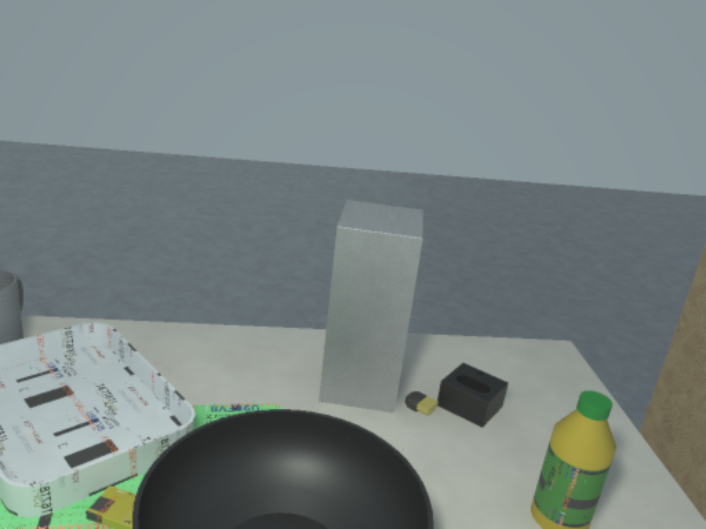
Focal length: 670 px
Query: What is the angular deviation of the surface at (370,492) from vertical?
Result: about 43°
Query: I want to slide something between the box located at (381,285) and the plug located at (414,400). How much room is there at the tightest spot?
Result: about 1.2 cm
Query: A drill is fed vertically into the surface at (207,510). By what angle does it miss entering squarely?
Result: about 34°
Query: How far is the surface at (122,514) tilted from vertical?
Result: about 89°
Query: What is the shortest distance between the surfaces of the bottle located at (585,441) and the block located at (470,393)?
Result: about 11.8 cm
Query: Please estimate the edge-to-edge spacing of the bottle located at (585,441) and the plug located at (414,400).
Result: about 16.0 cm
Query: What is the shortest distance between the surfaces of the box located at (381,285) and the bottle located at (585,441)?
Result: about 19.2 cm
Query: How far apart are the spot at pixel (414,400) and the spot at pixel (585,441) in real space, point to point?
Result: about 24.3 cm
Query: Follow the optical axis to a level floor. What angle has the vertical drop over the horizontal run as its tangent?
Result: about 24°
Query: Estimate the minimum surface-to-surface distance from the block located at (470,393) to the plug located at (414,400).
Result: about 1.0 cm
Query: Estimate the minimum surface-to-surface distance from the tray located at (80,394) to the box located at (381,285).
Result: about 15.9 cm
